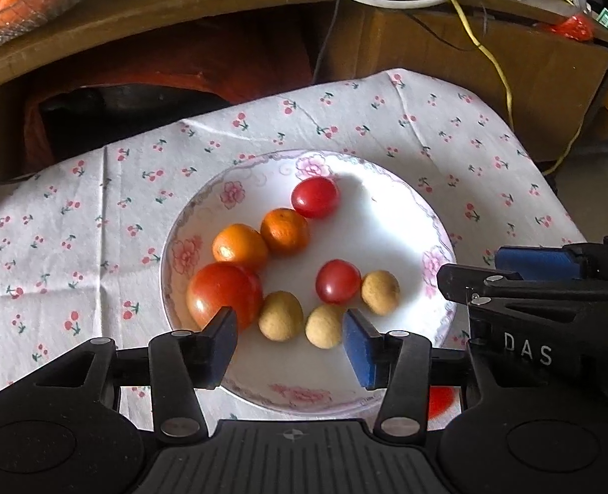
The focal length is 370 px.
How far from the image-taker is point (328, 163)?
272mm

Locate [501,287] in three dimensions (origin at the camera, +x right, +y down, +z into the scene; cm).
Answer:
(7.4, 1.6, 12.6)

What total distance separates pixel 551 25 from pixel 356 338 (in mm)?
499

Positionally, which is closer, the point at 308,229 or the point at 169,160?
the point at 308,229

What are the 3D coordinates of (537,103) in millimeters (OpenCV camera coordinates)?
(334, -199, 426)

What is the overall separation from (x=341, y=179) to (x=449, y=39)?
0.708ft

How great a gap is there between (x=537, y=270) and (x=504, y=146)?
0.21m

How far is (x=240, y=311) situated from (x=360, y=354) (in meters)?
0.10

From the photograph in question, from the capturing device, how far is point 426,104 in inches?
13.26

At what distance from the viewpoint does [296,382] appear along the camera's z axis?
0.20m

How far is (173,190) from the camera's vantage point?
288 mm

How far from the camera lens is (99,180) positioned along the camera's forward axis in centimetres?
29.0

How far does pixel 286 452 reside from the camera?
0.06m

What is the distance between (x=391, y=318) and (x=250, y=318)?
89mm

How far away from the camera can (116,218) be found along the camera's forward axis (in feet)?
0.89

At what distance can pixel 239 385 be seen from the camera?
185 millimetres

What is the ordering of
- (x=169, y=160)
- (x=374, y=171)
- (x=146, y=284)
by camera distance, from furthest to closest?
1. (x=169, y=160)
2. (x=374, y=171)
3. (x=146, y=284)

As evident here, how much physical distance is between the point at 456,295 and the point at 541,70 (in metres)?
0.41

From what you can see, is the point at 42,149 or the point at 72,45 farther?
the point at 42,149

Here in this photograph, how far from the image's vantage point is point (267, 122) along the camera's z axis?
1.063 ft

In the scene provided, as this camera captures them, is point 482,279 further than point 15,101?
No

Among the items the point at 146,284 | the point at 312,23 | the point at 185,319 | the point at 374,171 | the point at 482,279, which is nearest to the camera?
the point at 482,279

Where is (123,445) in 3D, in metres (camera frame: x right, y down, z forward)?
(-0.031, 0.035, 0.053)
